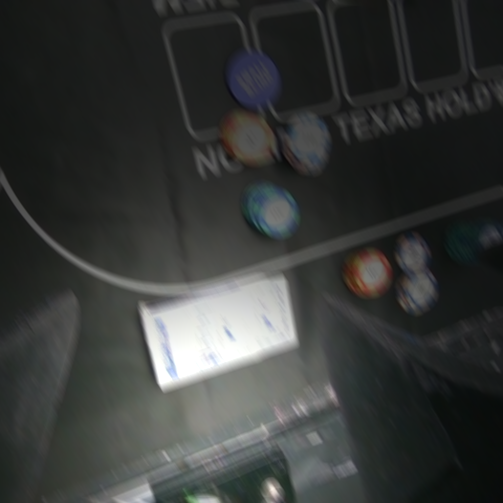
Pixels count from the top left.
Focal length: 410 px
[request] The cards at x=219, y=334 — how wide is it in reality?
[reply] Around 6.8 centimeters.
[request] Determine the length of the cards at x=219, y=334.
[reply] Around 12.9 centimeters.
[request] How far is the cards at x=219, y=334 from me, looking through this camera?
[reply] Around 34.7 centimeters.
